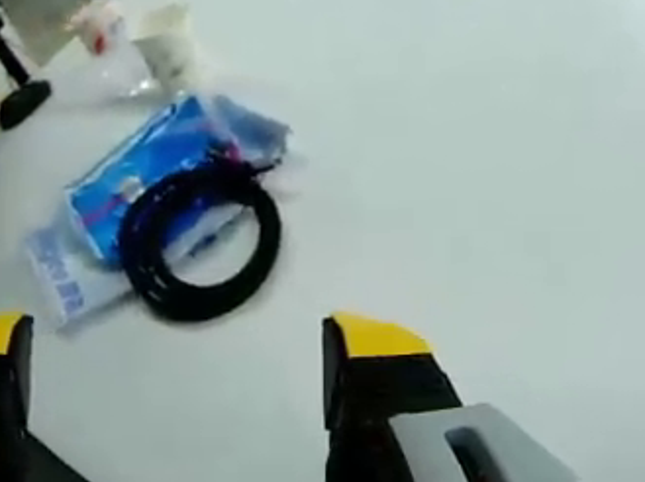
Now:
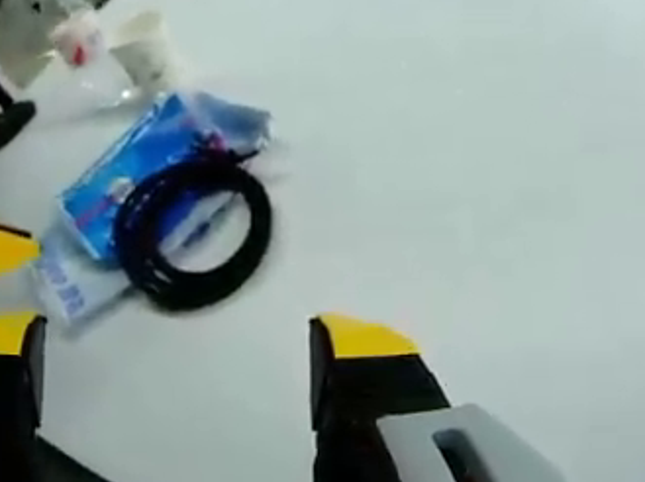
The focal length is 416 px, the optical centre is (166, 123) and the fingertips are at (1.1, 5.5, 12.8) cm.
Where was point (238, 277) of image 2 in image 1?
[242, 292]
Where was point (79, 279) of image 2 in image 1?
[80, 276]
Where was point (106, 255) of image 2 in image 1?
[110, 256]
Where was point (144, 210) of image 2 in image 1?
[152, 214]
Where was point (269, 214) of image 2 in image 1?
[278, 231]
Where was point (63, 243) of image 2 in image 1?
[67, 239]
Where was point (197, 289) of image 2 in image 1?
[199, 302]
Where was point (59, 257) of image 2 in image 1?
[62, 252]
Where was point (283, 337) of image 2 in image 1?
[282, 359]
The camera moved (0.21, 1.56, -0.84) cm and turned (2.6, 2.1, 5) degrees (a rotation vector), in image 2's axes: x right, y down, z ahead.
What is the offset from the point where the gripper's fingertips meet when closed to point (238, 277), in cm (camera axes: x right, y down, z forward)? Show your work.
Match in image 1: (242, 292)
Lens distortion: too large to triangulate
Estimated depth ≈ 22.4 cm
Right of the camera ≈ 4.1 cm
Down from the camera ≈ 8.8 cm
Offset = (right, down, depth) − fingertips = (4.1, 8.8, 22.4) − (1.1, 5.5, 12.8) = (3.0, 3.3, 9.6) cm
Is that point where the fingertips would close? no
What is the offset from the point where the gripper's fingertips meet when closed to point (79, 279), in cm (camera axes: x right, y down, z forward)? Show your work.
Match in image 1: (80, 276)
Lens distortion: small
With the camera's turn undone = (80, 276) rotated by (-2.6, -2.1, -5) degrees = (77, 307)
Parallax in y = 307 − 279 = 28 px
Pixels from centre = 307 − 123 = 184 px
Depth = (focal length × move down − pixels from centre × move ahead) ÷ parallax = (416 × 1.56 − 184 × (-0.84)) ÷ 28 = (648.96 − (-154.56)) ÷ 28 = 803.52 ÷ 28 = 28.7 cm
Right of the camera ≈ -6.4 cm
Down from the camera ≈ 11.5 cm
Offset = (right, down, depth) − fingertips = (-6.4, 11.5, 28.7) − (1.1, 5.5, 12.8) = (-7.5, 6.0, 15.9) cm
Is that point where the fingertips would close? no
